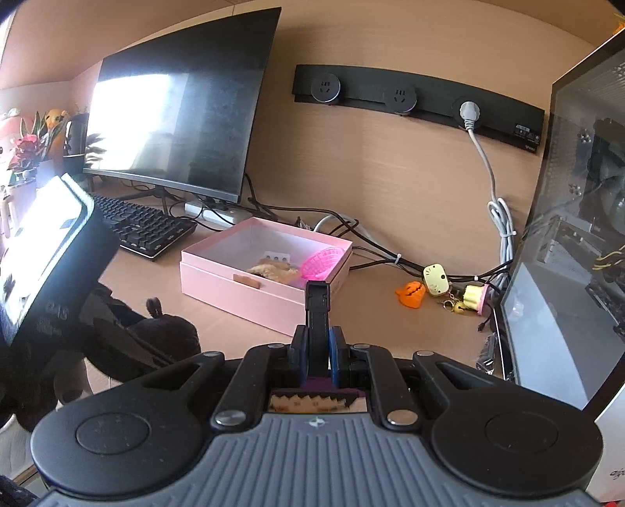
(1) Along the viewing direction, how far away is the surface at column 404, row 181 (centimeters)? Roughly is fine. Reply in plain English.
Solution: About 52 cm from the camera.
(2) What distance is there between the surface at column 367, row 77 and the surface at column 332, row 454 (centimeters)? Roughly is fine. Reply in plain English.
Solution: 58 cm or so.
(3) Which sits further from the lens, the surface at column 332, row 454 or the surface at column 166, row 162? Reply in plain English.
Solution: The surface at column 166, row 162.
